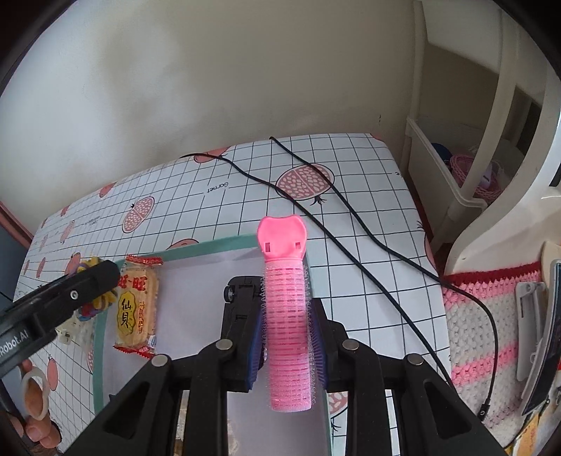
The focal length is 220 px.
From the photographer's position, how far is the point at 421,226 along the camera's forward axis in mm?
190

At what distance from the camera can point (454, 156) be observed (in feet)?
0.819

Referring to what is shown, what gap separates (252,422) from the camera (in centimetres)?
12.5

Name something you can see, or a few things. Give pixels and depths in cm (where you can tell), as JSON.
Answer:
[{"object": "small black toy car", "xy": [242, 302]}, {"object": "pink hair roller clip", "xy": [286, 316], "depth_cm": 10.5}]

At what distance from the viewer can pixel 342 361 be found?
0.240 ft

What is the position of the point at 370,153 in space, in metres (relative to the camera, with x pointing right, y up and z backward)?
(0.119, 0.128, -0.259)

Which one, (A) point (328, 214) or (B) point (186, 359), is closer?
(B) point (186, 359)

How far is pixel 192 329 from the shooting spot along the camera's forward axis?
17.3 cm

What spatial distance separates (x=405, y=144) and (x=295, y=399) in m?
0.433

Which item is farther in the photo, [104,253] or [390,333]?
[104,253]

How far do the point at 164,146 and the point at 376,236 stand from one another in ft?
1.509

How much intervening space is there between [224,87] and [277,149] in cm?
16.9

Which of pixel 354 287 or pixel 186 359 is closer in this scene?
pixel 186 359

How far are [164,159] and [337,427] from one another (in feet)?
1.832

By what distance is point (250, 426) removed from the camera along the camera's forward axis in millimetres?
124

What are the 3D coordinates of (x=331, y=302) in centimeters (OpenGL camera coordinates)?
(4.0, -4.6, -17.1)

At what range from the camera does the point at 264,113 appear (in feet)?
1.118

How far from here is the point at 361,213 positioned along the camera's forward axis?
0.210 meters
